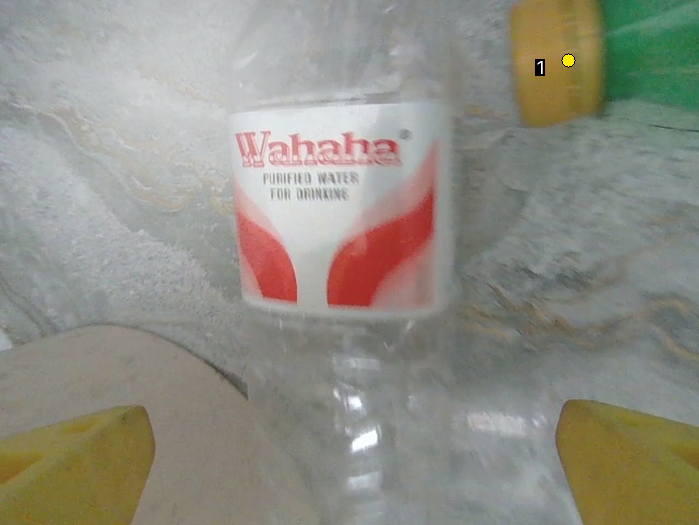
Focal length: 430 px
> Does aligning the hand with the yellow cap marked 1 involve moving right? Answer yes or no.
Yes.
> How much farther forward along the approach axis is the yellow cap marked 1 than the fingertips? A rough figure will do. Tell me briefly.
30mm in the pointing direction.
